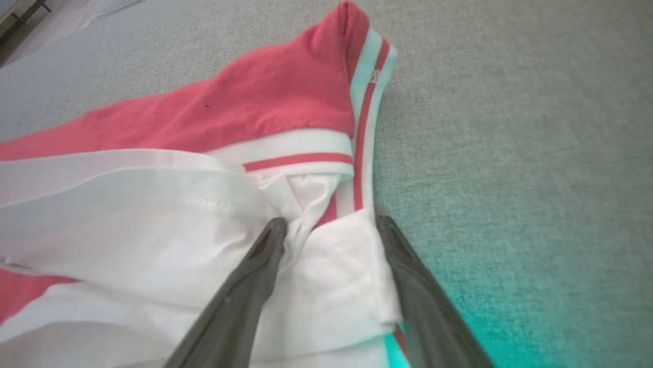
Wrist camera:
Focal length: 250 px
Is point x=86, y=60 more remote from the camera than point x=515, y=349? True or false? true
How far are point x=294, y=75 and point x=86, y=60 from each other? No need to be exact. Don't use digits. two hundred thirty-five millimetres
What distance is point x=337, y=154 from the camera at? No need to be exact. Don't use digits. ninety-eight millimetres
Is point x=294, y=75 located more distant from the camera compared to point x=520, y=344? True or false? true
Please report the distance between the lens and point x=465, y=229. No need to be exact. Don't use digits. ninety millimetres
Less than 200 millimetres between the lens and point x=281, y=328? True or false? true
